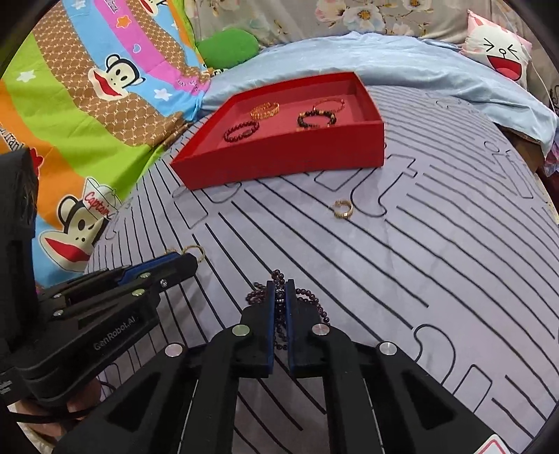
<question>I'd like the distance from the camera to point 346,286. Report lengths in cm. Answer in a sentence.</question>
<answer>That's 14.1 cm.</answer>
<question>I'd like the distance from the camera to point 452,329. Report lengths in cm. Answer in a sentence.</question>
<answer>That's 9.7 cm.</answer>
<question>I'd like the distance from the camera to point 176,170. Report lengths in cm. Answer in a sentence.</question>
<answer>That's 23.9 cm.</answer>
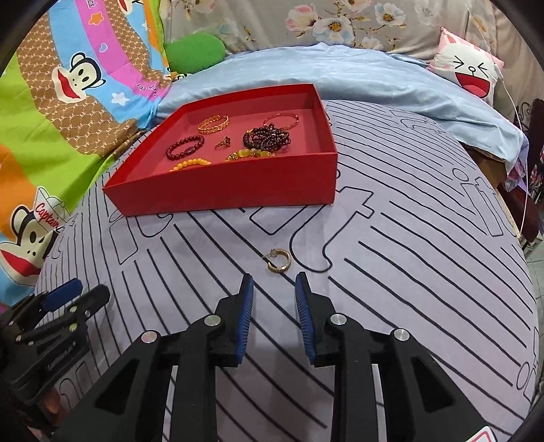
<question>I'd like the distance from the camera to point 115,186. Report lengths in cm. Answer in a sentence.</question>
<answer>That's 17.3 cm.</answer>
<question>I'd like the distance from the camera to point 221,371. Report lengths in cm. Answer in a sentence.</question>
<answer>That's 10.8 cm.</answer>
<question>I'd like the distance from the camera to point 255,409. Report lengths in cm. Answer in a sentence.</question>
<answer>That's 9.0 cm.</answer>
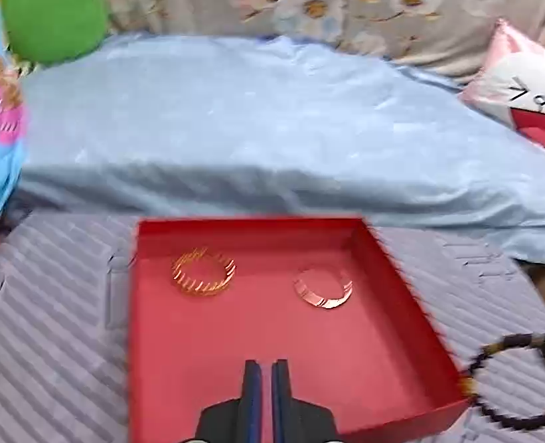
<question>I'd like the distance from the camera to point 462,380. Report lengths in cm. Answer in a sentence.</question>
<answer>That's 26.9 cm.</answer>
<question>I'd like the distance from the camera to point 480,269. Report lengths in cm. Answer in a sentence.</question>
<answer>That's 48.3 cm.</answer>
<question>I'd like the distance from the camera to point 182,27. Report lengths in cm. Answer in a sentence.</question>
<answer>That's 113.9 cm.</answer>
